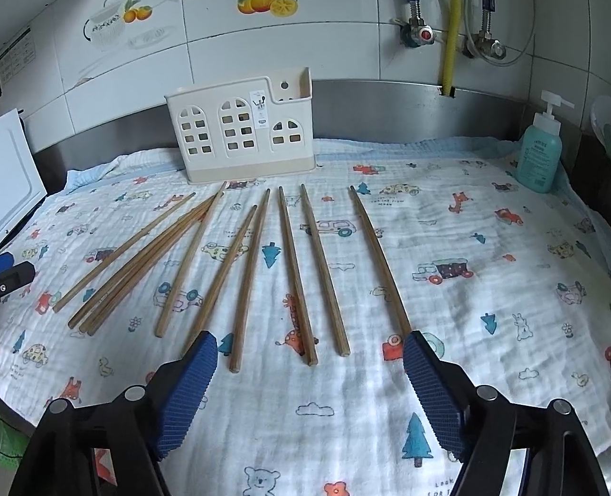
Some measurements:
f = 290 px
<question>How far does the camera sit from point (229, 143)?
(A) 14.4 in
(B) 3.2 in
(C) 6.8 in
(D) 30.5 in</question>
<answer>A</answer>
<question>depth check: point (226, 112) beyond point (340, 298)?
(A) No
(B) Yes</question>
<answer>B</answer>
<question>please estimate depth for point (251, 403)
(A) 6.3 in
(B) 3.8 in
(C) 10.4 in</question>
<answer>A</answer>
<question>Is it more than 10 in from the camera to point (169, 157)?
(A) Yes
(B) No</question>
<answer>A</answer>
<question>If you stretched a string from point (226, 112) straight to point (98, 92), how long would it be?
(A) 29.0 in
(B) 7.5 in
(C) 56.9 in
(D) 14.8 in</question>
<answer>D</answer>
